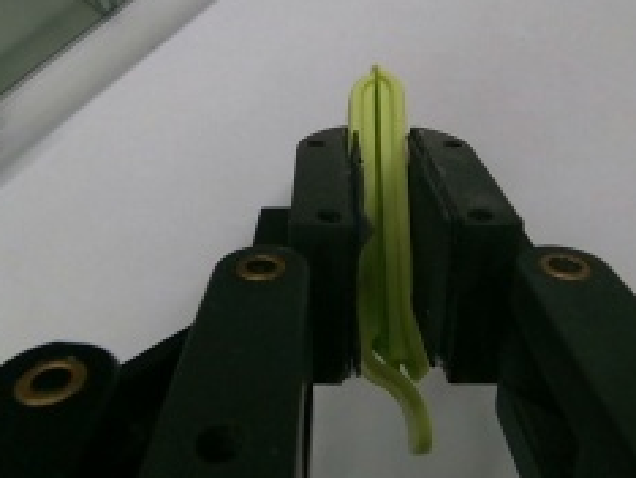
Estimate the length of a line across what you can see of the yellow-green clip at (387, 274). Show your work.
Actual span: about 5.3 cm
Edges: (369, 75), (400, 407)
Span in pixels = sqrt((400 - 369)^2 + (407 - 75)^2) = 333 px
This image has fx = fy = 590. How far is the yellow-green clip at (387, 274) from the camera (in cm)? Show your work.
Distance from the camera = focal length * actual span / span in pixels = 590 * 5.3 / 333 = 9.4 cm
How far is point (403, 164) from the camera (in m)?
0.098
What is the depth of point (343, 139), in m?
0.101
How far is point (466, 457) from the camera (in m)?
0.114
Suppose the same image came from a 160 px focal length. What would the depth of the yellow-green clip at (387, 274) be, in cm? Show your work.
Distance from the camera = focal length * actual span / span in pixels = 160 * 5.3 / 333 = 2.5 cm
